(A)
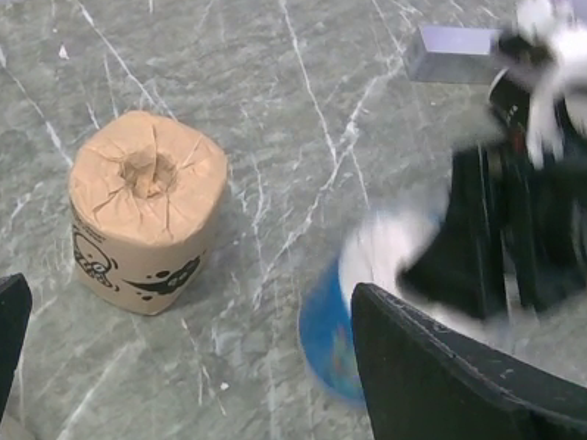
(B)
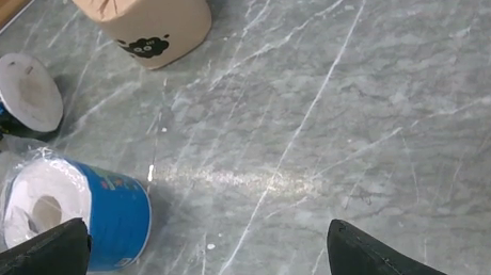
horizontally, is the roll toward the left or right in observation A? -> left
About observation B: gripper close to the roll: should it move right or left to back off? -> right
